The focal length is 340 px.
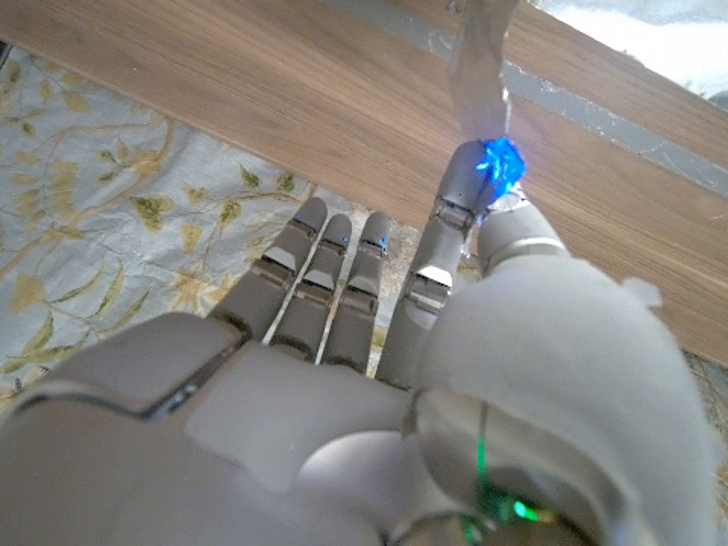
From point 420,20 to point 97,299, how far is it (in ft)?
1.471

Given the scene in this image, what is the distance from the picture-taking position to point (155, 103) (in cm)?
44.9

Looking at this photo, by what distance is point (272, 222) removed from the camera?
1.495 ft

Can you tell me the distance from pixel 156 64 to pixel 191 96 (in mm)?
41

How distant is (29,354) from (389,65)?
19.28 inches

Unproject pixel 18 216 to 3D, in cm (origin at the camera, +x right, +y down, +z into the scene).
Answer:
(-43.0, -6.5, 43.0)

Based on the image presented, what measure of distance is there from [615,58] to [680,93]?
0.048 metres

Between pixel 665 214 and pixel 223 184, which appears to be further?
pixel 223 184

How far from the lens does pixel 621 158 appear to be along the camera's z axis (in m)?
0.269

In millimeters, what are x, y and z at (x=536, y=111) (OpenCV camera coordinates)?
(132, -114, 260)

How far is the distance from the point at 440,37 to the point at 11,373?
547 mm

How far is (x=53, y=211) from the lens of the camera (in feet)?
1.425

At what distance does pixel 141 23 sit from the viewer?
331 mm

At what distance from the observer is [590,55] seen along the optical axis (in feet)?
0.698

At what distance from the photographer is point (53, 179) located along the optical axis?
44.4 cm

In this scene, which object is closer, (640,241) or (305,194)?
(640,241)

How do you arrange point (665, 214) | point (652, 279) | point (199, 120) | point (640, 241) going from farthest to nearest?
point (199, 120)
point (652, 279)
point (640, 241)
point (665, 214)

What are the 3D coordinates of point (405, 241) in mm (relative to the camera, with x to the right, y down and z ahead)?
(60, -40, 478)

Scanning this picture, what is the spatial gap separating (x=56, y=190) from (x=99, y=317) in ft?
0.547

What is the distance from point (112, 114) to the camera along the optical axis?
18.44 inches

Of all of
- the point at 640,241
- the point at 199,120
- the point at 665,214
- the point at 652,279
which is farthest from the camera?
the point at 199,120

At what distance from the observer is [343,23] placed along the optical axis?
25.5 cm
